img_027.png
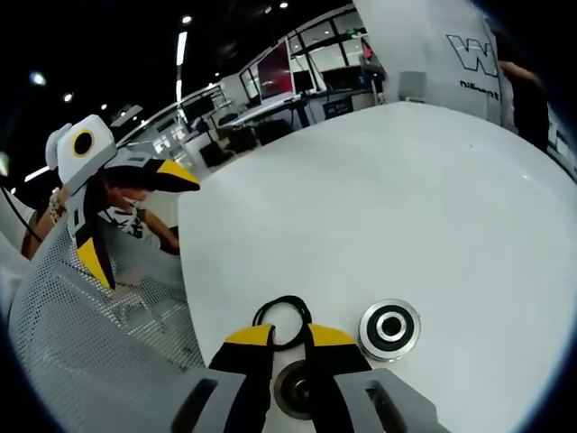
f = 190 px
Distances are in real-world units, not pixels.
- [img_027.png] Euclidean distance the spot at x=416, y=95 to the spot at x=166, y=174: 2.296 metres
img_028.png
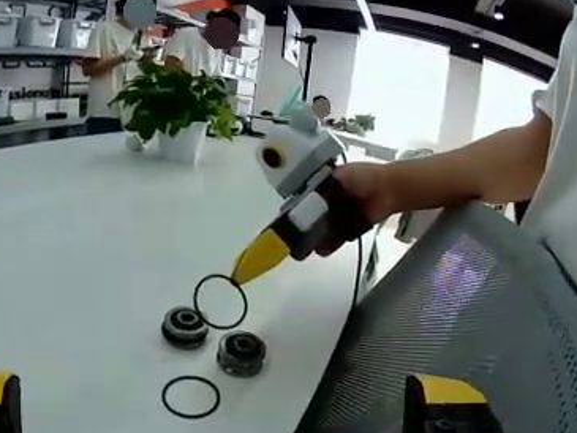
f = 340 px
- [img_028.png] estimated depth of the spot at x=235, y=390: 0.242 metres
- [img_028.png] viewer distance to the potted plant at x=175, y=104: 0.863 metres
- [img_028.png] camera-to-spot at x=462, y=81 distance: 4.944 metres
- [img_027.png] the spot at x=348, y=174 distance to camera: 0.273 metres
